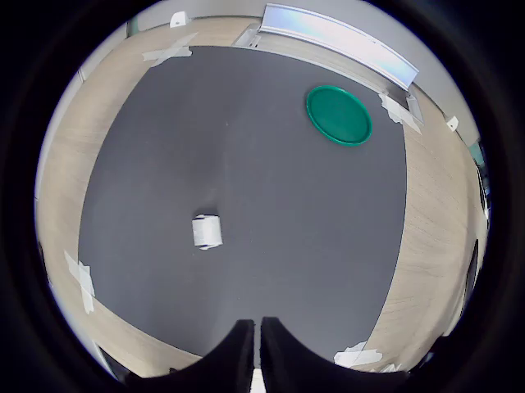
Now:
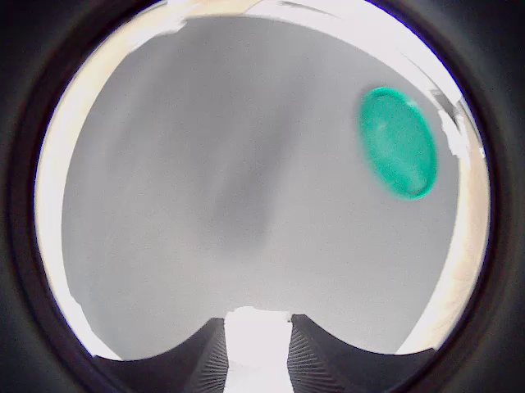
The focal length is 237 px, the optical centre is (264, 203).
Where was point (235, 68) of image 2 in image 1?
[233, 81]
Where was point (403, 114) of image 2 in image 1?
[340, 99]
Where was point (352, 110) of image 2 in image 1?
[303, 100]
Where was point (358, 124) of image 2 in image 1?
[307, 107]
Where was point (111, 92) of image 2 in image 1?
[145, 91]
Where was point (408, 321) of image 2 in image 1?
[381, 245]
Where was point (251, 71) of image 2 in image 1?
[243, 83]
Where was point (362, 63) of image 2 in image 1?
[311, 72]
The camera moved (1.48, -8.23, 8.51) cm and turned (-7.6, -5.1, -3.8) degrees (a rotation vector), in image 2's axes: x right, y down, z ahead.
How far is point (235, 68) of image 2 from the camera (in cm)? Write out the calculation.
Same point in image 1: (233, 81)
Lens distortion: too large to triangulate
Depth by eye ≈ 12.9 cm
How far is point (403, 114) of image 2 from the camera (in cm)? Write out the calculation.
Same point in image 1: (340, 99)
Lens distortion: too large to triangulate
Depth by eye ≈ 13.2 cm
